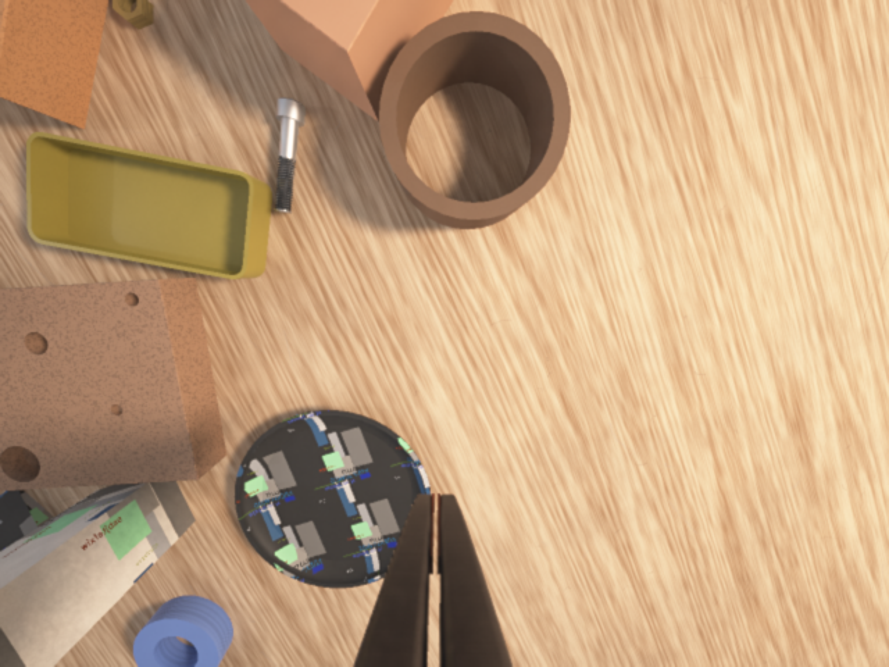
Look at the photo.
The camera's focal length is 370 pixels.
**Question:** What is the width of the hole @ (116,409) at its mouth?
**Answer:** About 0.3 inches

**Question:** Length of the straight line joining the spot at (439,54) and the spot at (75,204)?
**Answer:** About 9.3 inches

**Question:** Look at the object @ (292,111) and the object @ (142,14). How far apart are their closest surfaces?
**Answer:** About 3.3 inches

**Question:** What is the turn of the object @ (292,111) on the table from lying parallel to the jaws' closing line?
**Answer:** About 82°

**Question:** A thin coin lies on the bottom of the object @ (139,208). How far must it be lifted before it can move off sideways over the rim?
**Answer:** About 0.8 inches

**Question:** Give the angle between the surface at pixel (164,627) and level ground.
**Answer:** About 1°

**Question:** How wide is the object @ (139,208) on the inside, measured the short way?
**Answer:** About 2.2 inches

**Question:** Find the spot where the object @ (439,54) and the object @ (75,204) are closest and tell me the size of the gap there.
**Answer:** About 3.1 inches

